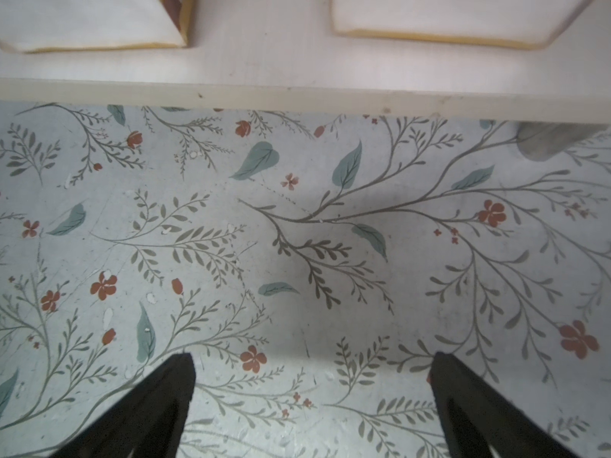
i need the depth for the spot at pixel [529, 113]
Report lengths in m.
0.105 m
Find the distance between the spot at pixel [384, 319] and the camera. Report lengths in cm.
15.0 cm
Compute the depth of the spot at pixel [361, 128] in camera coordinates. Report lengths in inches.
6.8 in
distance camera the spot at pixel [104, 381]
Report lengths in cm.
15.9 cm
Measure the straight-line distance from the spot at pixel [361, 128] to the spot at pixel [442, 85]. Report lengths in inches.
2.9 in
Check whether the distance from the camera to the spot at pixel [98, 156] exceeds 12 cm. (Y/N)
Y
